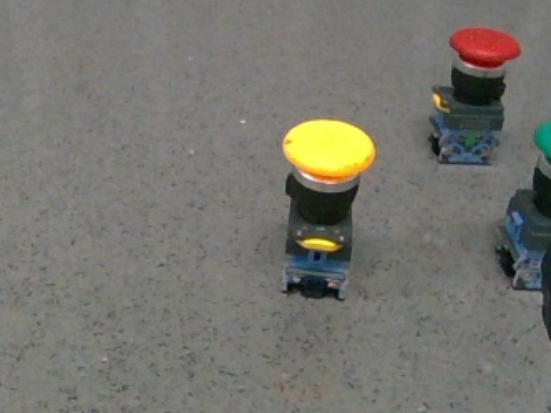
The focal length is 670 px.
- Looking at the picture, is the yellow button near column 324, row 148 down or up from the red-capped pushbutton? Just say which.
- down
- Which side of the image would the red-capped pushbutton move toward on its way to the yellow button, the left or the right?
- left
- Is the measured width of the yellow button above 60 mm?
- no
